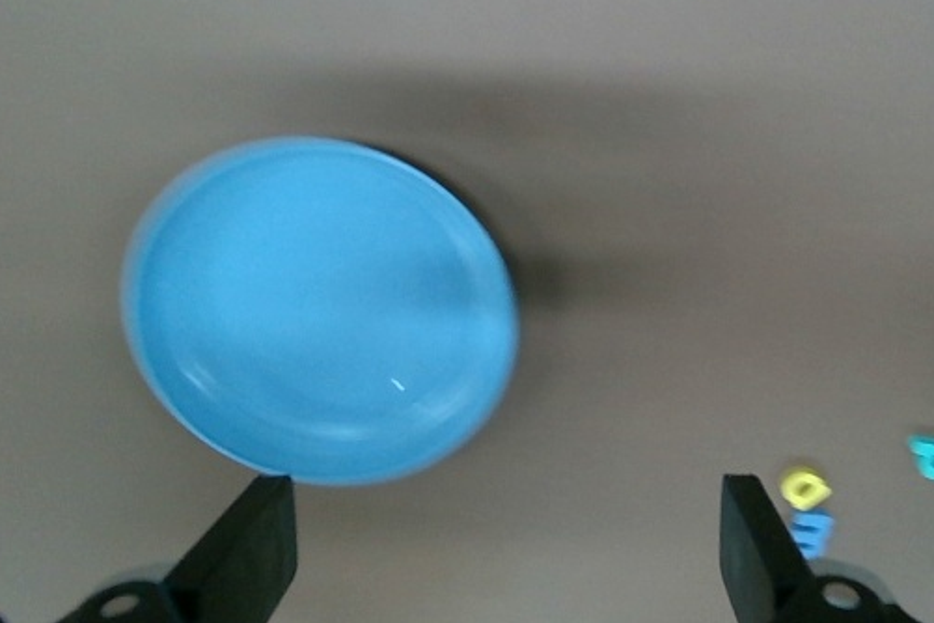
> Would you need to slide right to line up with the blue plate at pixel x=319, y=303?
no
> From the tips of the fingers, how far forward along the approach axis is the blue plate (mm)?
around 229 mm
